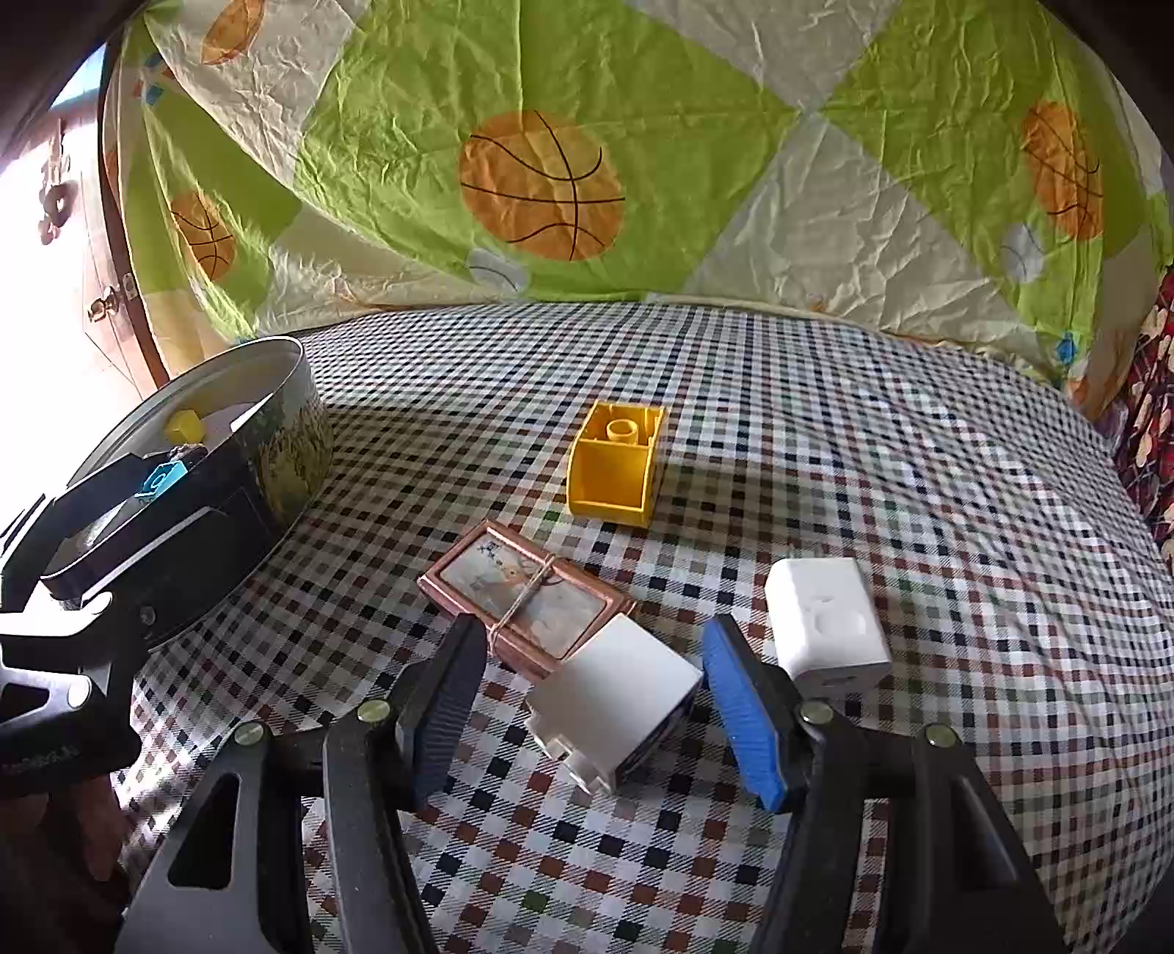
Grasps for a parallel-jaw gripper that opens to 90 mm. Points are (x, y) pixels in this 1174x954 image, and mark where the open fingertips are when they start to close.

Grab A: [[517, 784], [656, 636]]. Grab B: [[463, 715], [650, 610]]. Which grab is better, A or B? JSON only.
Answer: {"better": "A", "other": "slips"}

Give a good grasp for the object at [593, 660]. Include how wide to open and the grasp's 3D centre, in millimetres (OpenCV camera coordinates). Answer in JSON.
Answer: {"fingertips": [[520, 649], [709, 806]], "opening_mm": 81, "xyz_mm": [4, 67, 125]}

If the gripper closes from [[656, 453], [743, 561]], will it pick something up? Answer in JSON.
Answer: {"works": false, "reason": "slips"}

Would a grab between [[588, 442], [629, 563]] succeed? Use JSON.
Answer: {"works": true}

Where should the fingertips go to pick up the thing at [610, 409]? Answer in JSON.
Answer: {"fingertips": [[561, 483], [680, 498]]}

